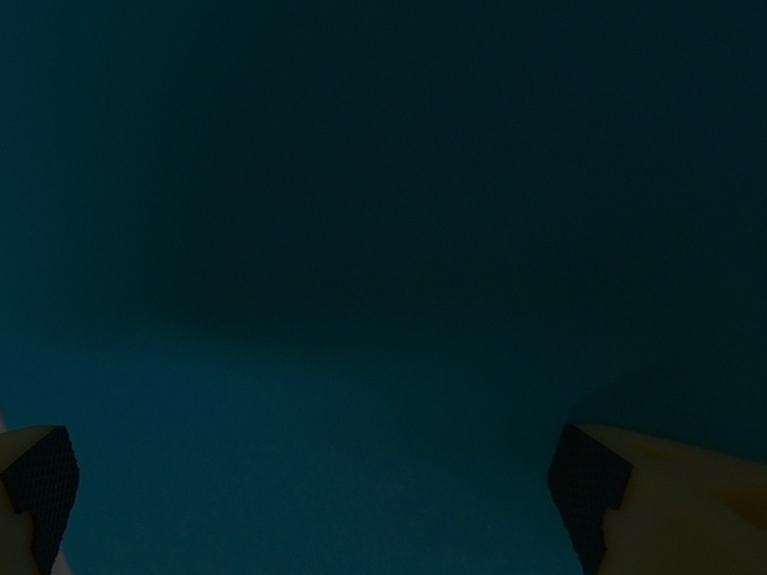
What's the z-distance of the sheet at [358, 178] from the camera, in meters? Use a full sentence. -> The sheet at [358, 178] appears at a camera distance of 0.096 meters.
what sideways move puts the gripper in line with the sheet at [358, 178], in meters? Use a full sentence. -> Measured sideways from the fingers, the position of the sheet at [358, 178] is 0.007 meters right.
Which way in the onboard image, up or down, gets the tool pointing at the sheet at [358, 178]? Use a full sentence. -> In the wrist camera image, pointing straight at the sheet at [358, 178] requires the gripper to move up.
